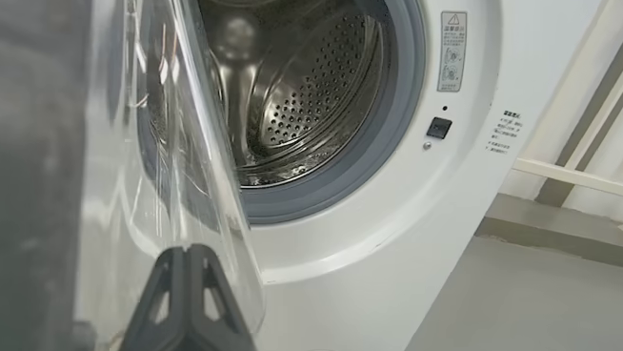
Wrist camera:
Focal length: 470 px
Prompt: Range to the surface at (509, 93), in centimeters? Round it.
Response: Approx. 52 cm

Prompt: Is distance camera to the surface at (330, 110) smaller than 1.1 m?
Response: Yes

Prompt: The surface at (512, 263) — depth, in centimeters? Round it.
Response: Approx. 139 cm

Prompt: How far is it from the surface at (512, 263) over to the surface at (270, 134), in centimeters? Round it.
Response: Approx. 106 cm

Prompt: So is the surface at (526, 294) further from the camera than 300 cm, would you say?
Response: No

